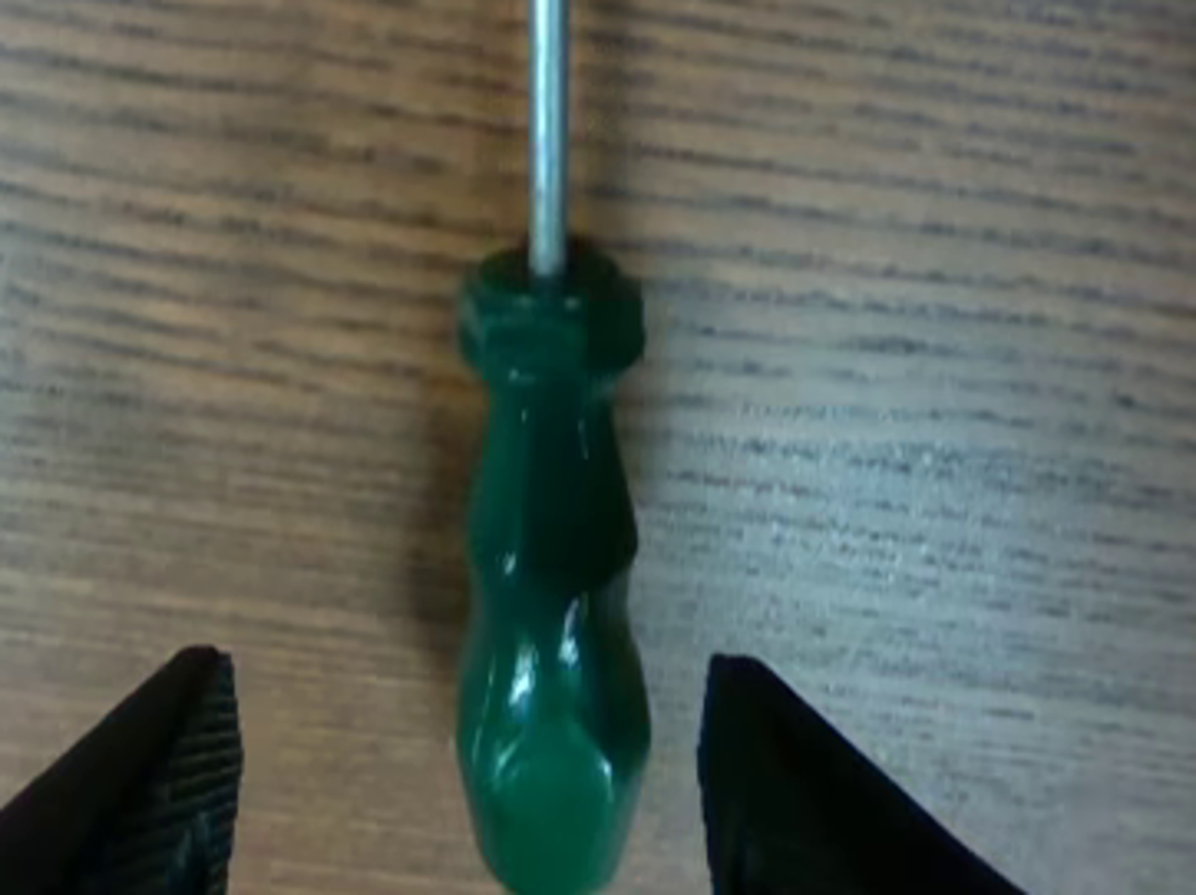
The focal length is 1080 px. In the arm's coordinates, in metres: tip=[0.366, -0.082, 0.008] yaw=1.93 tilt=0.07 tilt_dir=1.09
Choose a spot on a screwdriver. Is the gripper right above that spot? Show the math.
Screwdriver: at (553, 738)
Going straight down, the gripper lands at: (468, 662)
Offset right in the picture ≈ 0.008 m
Offset up in the picture ≈ -0.007 m
Picture right, in the arm's axes = (cos(yaw), sin(yaw)) = (cos(1.93), sin(1.93)) = (-0.352, 0.936)
Picture up, in the arm's axes = (-sin(yaw), cos(yaw)) = (-0.936, -0.352)
Move = offset right × picture right + offset up × picture up = 0.008 × (-0.352, 0.936) + (-0.007) × (-0.936, -0.352) = (0.004, 0.010) m
New position = tip + move = (0.366, -0.082) + (0.004, 0.010) = (0.370, -0.072) m
Distance to move = √(0.004² + 0.010²) = 0.011 m
Lined up (within 0.02 m)? 0.011 < 0.02, so yes
